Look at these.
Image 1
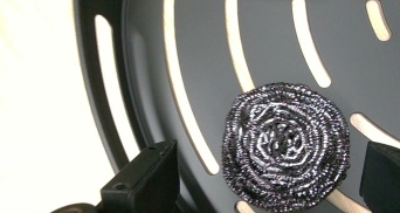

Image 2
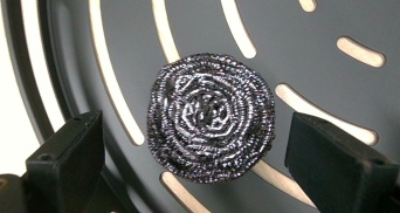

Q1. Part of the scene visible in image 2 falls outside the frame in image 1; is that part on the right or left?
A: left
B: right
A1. B

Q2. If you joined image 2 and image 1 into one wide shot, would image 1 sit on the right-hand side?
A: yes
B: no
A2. B

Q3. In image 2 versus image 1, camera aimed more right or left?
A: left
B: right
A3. B

